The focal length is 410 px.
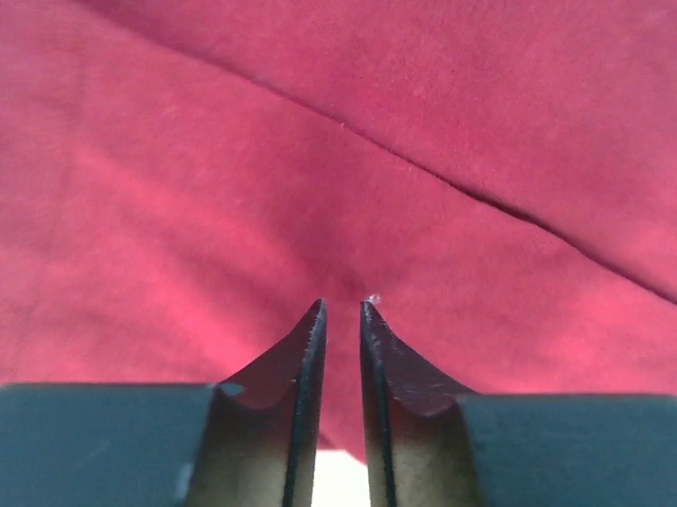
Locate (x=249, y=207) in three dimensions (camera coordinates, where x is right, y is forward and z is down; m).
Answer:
(-0.035, 0.150, -0.018)

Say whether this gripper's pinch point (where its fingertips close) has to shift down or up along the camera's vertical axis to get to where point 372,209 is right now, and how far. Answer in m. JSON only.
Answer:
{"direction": "up", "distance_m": 0.038}

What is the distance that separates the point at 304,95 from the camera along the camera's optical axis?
0.470 feet

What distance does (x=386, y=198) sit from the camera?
6.05 inches

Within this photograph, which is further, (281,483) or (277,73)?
(277,73)

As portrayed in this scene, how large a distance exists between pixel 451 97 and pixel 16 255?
177mm

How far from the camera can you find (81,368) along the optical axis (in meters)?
0.18

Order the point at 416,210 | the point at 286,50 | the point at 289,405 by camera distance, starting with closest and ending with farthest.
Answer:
the point at 289,405, the point at 286,50, the point at 416,210

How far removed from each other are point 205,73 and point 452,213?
10.1 cm

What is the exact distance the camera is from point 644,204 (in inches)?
6.22

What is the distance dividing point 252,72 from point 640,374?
202 millimetres

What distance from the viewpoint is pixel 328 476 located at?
194 millimetres

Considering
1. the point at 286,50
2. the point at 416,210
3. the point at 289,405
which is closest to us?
the point at 289,405

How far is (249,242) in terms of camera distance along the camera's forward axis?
155 mm

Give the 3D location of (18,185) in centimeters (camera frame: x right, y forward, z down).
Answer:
(-12.2, 15.2, -2.7)

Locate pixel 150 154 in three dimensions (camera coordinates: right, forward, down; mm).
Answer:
(-69, 145, -36)

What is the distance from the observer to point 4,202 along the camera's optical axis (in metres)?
0.15

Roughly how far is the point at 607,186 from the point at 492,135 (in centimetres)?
5.2

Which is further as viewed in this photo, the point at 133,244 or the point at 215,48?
the point at 133,244

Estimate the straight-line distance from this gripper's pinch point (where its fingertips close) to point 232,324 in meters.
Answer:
0.04

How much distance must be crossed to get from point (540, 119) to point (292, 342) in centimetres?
11.6

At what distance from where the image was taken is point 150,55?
135 millimetres

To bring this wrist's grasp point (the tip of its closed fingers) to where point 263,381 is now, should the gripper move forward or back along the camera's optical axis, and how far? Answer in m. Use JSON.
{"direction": "back", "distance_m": 0.071}

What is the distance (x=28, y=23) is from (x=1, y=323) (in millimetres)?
118

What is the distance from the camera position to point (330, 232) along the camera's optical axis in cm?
15.5

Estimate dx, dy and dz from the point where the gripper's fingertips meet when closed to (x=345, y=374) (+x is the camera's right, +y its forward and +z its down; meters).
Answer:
(0.001, 0.023, 0.029)

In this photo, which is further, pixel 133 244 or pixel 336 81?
pixel 133 244
